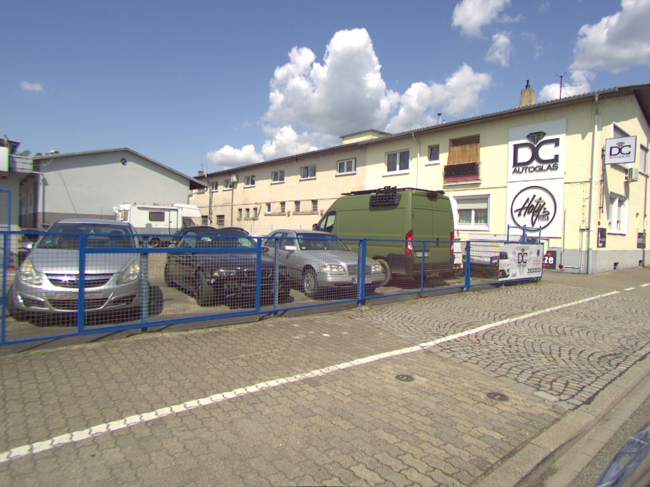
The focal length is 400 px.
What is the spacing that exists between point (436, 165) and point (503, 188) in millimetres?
4136

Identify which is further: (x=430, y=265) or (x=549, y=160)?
(x=549, y=160)

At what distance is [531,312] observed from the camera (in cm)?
771

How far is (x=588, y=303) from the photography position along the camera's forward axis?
899 cm

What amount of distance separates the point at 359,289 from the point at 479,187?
1535 cm

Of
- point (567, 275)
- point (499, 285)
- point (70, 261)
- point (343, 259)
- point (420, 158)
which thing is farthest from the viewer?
point (420, 158)

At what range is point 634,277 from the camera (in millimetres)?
15506

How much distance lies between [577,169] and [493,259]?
24.2 ft

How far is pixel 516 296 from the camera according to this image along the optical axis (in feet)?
31.9

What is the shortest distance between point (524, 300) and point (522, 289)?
6.28 ft

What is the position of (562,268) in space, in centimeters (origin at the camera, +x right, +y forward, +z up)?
(1038, 1784, -105)

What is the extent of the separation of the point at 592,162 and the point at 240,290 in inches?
655

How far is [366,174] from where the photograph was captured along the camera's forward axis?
26604mm

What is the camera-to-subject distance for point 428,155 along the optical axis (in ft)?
75.6

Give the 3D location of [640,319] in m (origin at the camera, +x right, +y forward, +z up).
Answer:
(5.84, 7.58, -1.35)

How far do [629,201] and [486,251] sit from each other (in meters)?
10.3

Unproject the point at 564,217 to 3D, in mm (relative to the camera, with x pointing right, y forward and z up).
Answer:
(10451, 17768, 1100)

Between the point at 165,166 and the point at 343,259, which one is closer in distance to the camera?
the point at 343,259

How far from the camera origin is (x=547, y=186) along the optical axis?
60.0 feet

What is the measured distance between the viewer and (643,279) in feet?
49.7

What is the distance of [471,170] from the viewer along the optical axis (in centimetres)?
2080

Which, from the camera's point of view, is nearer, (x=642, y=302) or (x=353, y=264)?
(x=353, y=264)

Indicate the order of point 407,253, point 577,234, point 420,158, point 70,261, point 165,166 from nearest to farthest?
point 70,261 → point 407,253 → point 577,234 → point 420,158 → point 165,166
